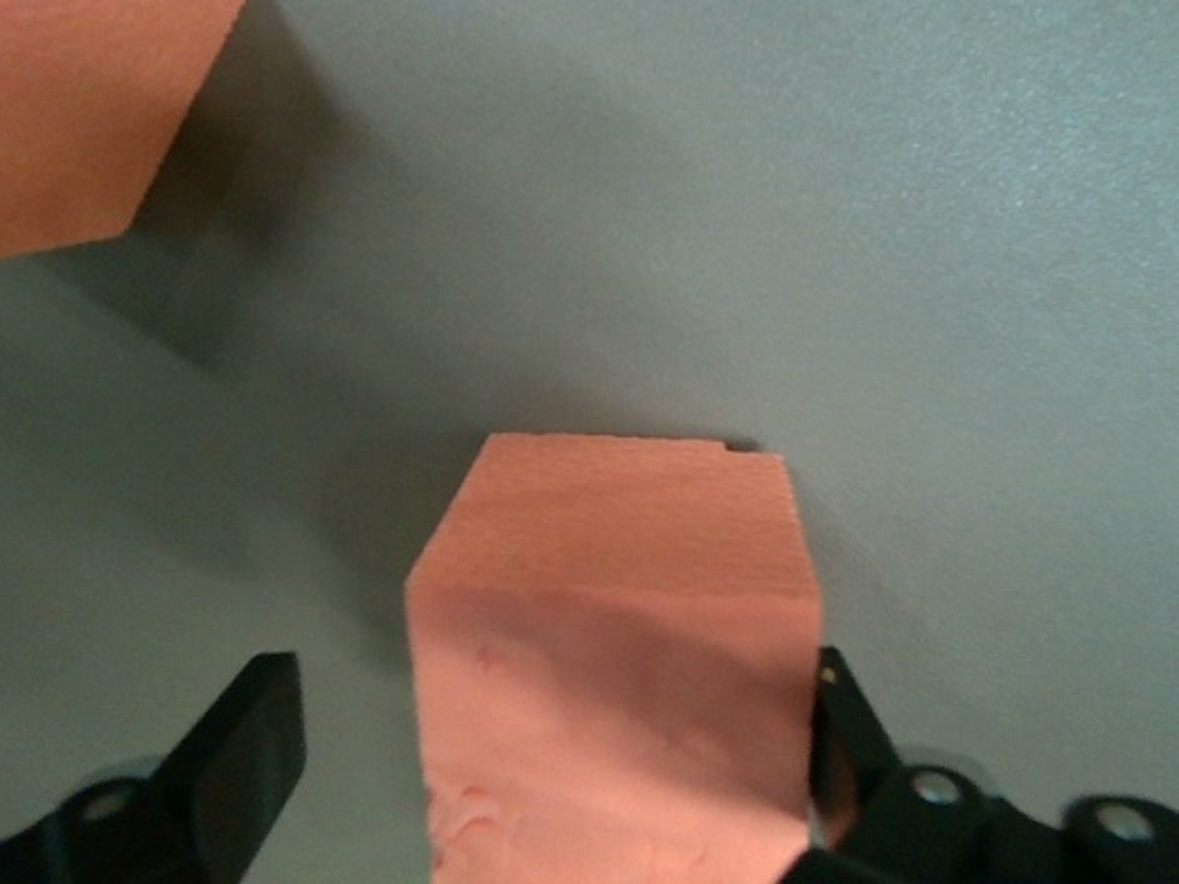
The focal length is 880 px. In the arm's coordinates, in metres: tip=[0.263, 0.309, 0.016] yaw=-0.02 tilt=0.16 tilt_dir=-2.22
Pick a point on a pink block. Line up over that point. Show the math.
Pink block: at (57, 16)
Spot straight below the gripper: (549, 663)
Error right in the image ≈ -0.061 m
Error up in the image ≈ 0.114 m
Image right, in the arm's axes = (cos(yaw), sin(yaw)) = (cos(-0.02), sin(-0.02)) = (1.000, -0.020)
Image up, in the arm's axes = (-sin(yaw), cos(yaw)) = (0.020, 1.000)
Move = error right × image right + error up × image up = -0.061 × (1.000, -0.020) + 0.114 × (0.020, 1.000) = (-0.059, 0.115) m
New position = tip + move = (0.263, 0.309) + (-0.059, 0.115) = (0.204, 0.424) m
Length of the move = √((-0.059)² + 0.115²) = 0.129 m
Lined up to begin with (within 0.02 m)? 0.129 ≥ 0.02, so no
